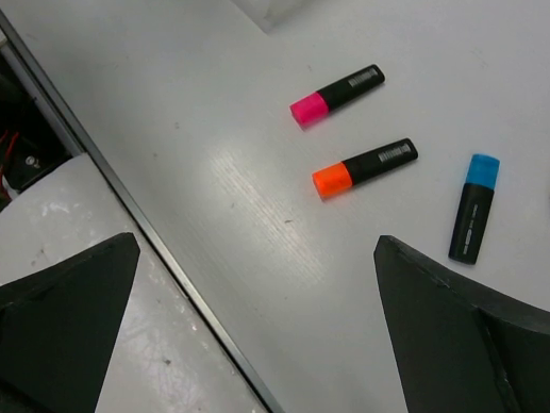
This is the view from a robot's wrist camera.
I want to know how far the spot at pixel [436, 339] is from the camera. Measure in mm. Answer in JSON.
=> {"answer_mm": 95}
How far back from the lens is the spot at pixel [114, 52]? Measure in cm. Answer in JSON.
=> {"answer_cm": 49.0}
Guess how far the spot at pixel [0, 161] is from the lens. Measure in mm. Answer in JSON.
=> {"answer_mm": 443}
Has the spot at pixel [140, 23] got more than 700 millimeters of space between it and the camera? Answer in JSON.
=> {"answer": false}
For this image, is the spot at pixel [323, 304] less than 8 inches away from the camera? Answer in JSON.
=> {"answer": false}
